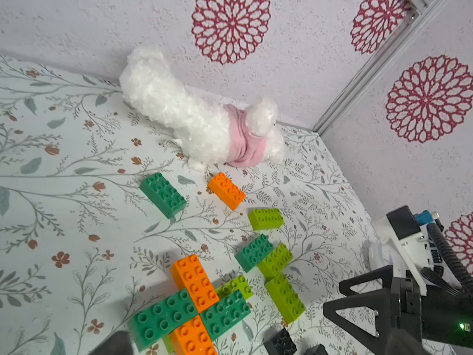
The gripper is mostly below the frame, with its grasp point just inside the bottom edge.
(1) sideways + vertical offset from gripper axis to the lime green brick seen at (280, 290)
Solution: 3cm right and 22cm down
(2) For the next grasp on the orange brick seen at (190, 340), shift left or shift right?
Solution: left
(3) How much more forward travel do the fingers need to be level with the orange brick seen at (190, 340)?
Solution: 13cm
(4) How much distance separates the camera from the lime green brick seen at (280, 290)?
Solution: 41cm
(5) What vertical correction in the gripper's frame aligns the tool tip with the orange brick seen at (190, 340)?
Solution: 18cm down
